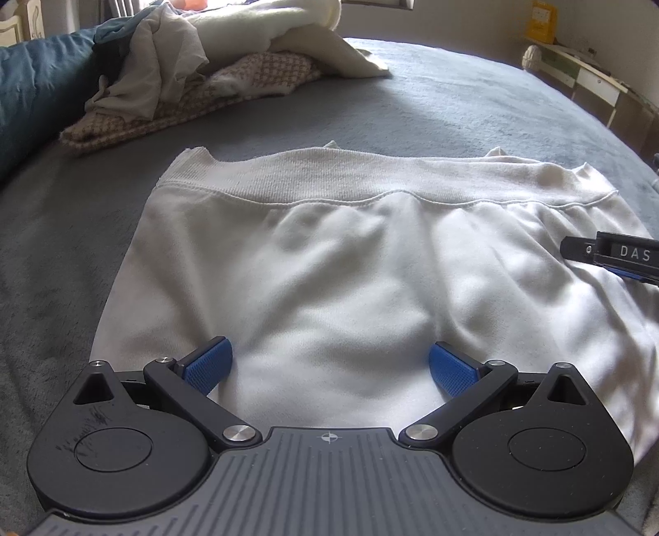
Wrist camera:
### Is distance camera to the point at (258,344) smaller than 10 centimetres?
Nope.

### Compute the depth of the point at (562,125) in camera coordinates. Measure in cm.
Roughly 41.8 centimetres.

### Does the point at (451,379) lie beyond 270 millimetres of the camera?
Nope.

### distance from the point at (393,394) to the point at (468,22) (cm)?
I get 186.1 centimetres.

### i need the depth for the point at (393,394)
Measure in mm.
Close to 124 millimetres.

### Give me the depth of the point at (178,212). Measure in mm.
It's roughly 165 millimetres from the lens.

